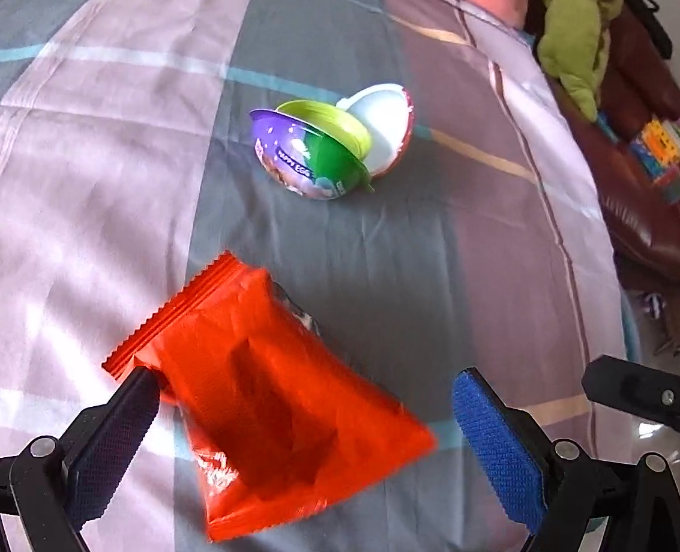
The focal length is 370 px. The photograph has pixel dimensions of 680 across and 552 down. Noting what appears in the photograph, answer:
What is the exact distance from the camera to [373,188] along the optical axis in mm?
214

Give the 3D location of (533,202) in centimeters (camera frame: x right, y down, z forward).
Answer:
(17.8, -6.6, 30.0)

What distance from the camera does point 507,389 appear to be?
0.20 meters

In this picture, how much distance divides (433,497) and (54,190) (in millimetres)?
235

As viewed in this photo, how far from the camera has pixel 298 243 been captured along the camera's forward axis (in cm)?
17.6

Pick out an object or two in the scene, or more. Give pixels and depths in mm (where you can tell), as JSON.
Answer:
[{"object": "opened plastic toy egg", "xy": [331, 148], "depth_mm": 153}, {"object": "green toy", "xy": [581, 24]}, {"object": "plaid tablecloth", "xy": [13, 134], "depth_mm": 126}, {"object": "orange-red snack wrapper", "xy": [266, 396], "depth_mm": 106}]

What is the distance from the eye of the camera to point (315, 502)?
0.330 ft

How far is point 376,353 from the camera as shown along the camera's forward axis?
0.567ft

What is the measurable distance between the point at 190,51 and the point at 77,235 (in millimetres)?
150

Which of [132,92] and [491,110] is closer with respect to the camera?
[132,92]

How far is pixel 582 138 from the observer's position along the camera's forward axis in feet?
2.27

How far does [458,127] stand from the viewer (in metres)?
0.29

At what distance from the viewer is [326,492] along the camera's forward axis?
0.334 ft

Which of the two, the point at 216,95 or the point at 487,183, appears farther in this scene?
the point at 487,183

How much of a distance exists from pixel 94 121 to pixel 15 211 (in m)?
0.07

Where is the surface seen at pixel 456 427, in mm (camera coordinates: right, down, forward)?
(63, 79, 177)

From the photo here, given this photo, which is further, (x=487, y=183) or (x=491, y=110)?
(x=491, y=110)

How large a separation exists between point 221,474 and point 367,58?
31.4cm
